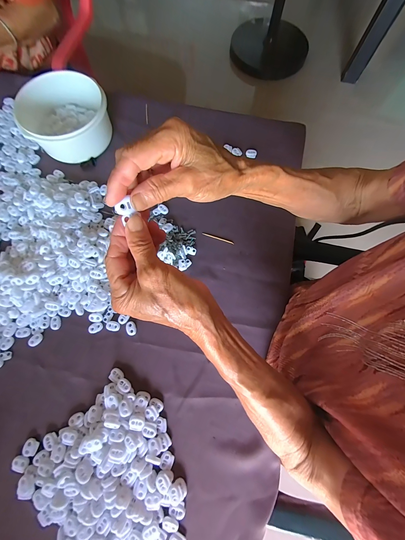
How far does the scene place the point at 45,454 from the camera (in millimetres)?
326

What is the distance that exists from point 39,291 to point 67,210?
14.9 centimetres

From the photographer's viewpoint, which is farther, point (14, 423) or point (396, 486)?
point (14, 423)

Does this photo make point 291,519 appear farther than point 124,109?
No

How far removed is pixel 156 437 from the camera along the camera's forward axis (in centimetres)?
33.5

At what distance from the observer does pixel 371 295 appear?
243 mm

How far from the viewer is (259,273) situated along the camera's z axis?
41.7cm

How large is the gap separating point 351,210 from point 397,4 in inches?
48.71

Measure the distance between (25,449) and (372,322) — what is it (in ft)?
1.593

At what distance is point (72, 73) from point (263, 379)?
59.7cm

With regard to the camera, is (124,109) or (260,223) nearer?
(260,223)

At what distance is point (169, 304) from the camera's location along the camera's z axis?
0.190m

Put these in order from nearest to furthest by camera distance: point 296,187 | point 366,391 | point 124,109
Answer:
point 366,391, point 296,187, point 124,109

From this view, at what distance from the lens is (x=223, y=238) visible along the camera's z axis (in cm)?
43.4

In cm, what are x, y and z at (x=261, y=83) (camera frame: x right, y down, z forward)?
(32.9, -103.0, 127.7)

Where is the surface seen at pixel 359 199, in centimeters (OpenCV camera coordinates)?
(20.1, -9.0, 29.4)

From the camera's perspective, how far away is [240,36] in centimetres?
121.1

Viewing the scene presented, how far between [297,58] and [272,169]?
4.747 ft

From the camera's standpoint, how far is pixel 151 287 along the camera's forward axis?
18.7 cm

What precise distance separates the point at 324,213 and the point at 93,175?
42.3 centimetres

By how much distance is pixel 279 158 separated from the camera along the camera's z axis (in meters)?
0.478

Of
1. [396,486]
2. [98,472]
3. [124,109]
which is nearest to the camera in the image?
[396,486]

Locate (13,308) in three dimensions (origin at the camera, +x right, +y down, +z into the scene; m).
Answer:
(-0.305, 0.062, 0.373)
